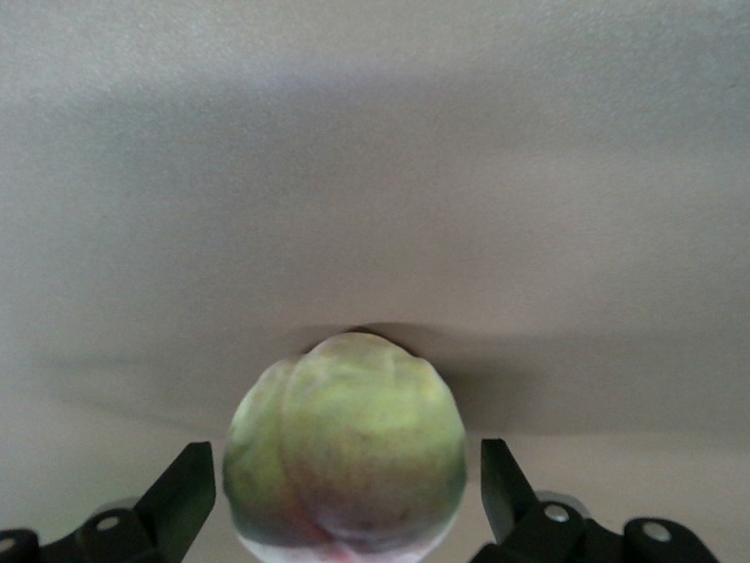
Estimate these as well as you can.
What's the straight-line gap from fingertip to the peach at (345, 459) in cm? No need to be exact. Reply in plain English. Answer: Straight-line range from the fingertips to the peach at (345, 459): 4cm.
